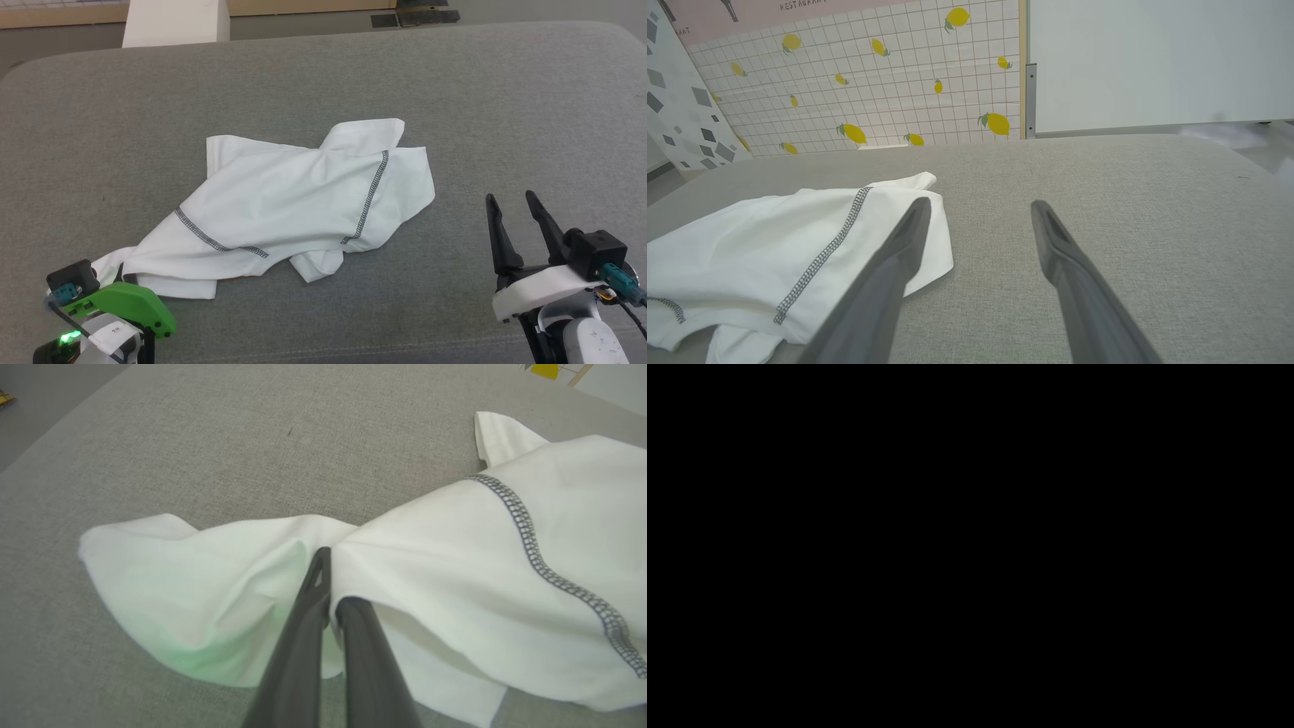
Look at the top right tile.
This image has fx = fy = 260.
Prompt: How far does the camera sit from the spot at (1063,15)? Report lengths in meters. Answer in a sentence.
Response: It's roughly 0.869 m from the lens.

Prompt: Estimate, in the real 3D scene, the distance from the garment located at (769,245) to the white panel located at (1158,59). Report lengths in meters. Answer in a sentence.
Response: I'd say 1.228 m.

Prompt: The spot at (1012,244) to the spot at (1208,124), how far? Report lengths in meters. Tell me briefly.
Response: Roughly 1.279 m.

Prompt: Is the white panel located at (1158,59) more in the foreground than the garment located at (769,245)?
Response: nope

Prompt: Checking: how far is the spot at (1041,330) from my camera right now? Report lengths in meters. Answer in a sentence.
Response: Its depth is about 0.188 m.

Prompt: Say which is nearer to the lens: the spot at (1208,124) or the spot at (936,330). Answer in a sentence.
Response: That would be the spot at (936,330).

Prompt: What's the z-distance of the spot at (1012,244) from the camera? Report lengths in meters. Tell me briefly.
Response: About 0.254 m.

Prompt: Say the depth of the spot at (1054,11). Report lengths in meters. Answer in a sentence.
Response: It's roughly 0.865 m from the lens.

